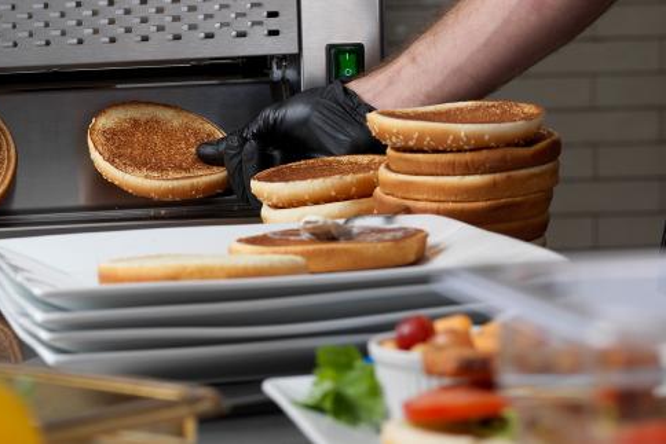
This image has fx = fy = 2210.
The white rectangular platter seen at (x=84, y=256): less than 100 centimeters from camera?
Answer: no
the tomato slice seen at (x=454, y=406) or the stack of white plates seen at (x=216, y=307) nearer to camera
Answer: the tomato slice
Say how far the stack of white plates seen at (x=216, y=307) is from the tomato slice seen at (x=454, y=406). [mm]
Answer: around 251 millimeters
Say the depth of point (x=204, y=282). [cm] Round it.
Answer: around 128 centimeters
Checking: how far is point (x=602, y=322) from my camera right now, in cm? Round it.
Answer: around 83 centimeters
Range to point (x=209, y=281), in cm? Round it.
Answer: around 128 centimeters
